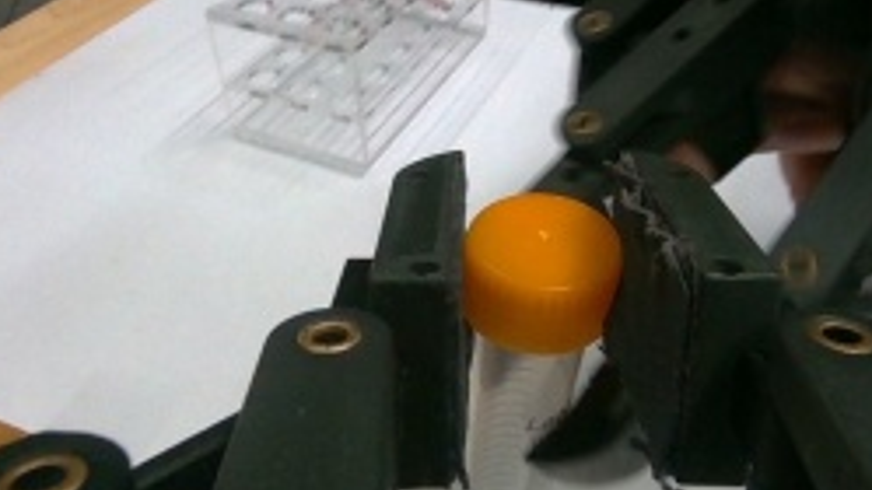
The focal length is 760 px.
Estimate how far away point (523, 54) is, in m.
0.467
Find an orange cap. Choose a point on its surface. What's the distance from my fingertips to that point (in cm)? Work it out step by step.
Where the fingertips would meet: at (538, 237), depth ≈ 11.2 cm
Orange cap: at (544, 264), depth ≈ 9.0 cm
Forward = object depth − fingertip depth = 9.0 − 11.2 = -2.2 cm
Right of the fingertips ≈ -0.1 cm
Down from the fingertips ≈ 0.2 cm
Total distance = √(forward² + right² + down²) = √((-2.2)² + (-0.1)² + 0.2²) = 2.2 cm
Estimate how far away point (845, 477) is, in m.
0.057
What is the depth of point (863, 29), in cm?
13.4
